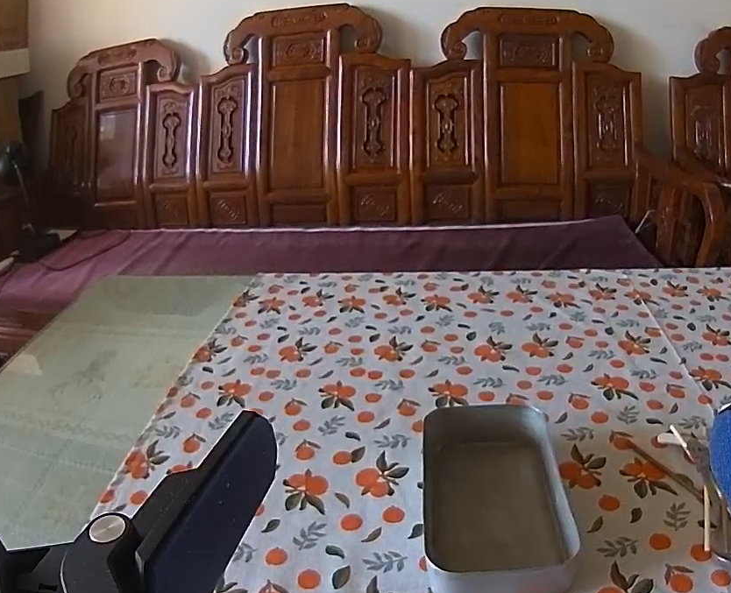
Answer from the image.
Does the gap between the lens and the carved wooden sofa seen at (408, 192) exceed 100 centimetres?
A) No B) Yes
B)
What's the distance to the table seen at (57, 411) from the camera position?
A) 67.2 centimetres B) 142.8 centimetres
A)
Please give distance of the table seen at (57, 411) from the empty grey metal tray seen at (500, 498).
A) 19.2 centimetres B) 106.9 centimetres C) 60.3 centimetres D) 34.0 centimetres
C)
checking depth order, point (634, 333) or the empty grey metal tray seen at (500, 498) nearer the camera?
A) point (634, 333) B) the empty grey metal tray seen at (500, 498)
B)
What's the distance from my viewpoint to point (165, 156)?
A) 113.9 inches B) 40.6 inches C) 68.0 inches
C)
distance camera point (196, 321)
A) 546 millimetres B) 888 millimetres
B)
